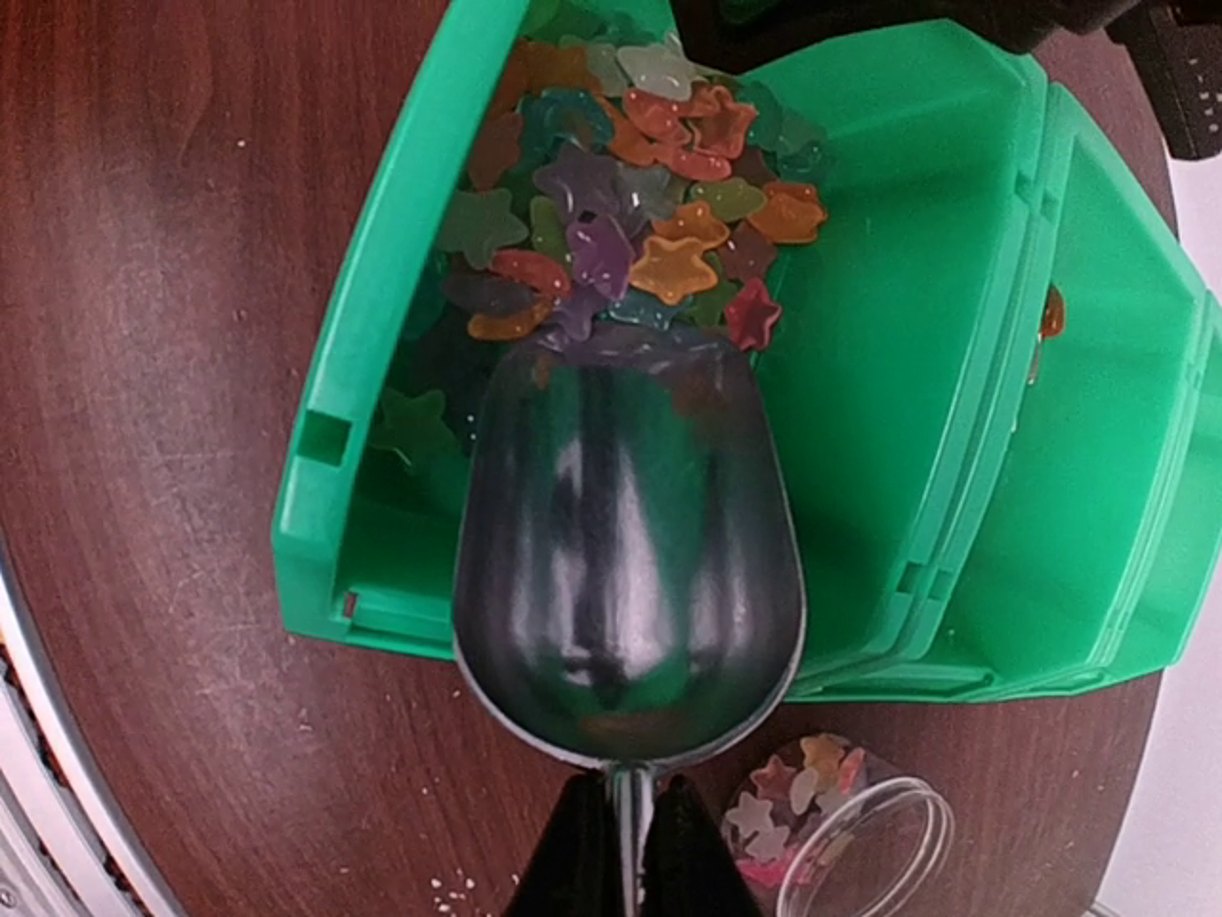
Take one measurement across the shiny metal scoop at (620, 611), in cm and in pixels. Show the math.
Physical span ≈ 5.5 cm
Edges: (454, 601), (803, 624)
Apparent span = √((803 - 454)² + (624 - 601)²) = 350 px
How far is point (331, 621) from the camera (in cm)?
11.6
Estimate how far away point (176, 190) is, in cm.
15.0
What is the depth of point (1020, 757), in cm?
33.5
